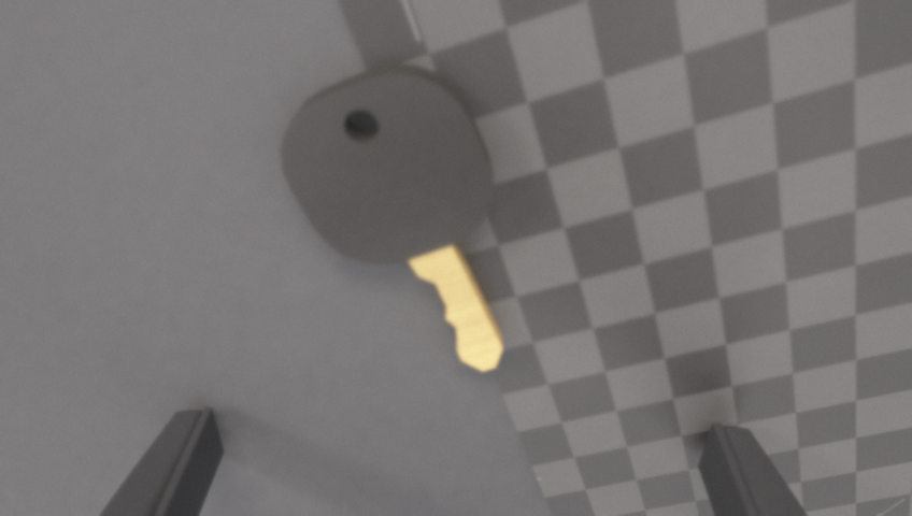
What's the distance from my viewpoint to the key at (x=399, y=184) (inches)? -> 3.1
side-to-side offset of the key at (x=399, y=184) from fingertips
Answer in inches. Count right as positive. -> -0.3
